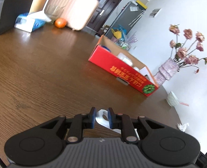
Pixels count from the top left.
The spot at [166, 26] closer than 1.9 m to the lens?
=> yes
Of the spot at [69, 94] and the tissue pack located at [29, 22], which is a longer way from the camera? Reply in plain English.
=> Of the spot at [69, 94] and the tissue pack located at [29, 22], the more remote from the camera is the tissue pack located at [29, 22].
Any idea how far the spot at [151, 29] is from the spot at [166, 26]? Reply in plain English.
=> A string stretched from the spot at [151, 29] to the spot at [166, 26] would measure 0.436 m.
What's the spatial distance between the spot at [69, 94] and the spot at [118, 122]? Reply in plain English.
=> The direct distance between the spot at [69, 94] and the spot at [118, 122] works out to 0.144 m.
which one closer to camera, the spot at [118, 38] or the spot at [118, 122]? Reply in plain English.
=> Of the spot at [118, 38] and the spot at [118, 122], the shallower in depth is the spot at [118, 122].
